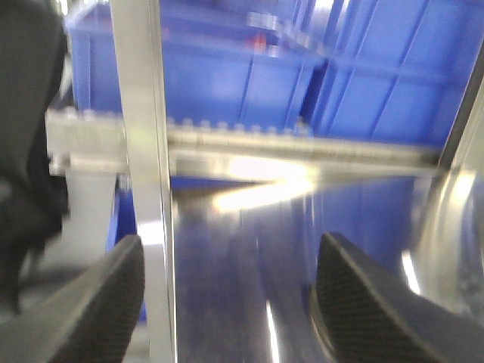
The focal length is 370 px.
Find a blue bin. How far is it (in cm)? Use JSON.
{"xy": [390, 82], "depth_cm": 74.4}
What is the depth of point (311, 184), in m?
0.707
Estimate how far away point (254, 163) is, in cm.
68.4
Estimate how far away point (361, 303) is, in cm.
8.8
